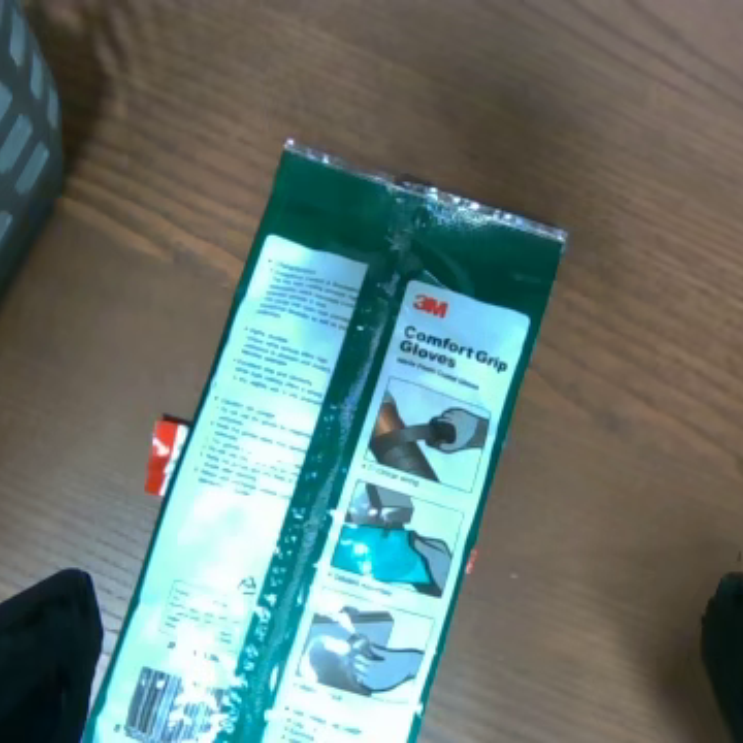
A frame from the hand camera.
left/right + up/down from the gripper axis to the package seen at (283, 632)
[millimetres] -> Left by 48 mm, down by 152 mm.
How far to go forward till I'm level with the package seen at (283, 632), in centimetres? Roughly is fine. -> Approx. 14 cm.
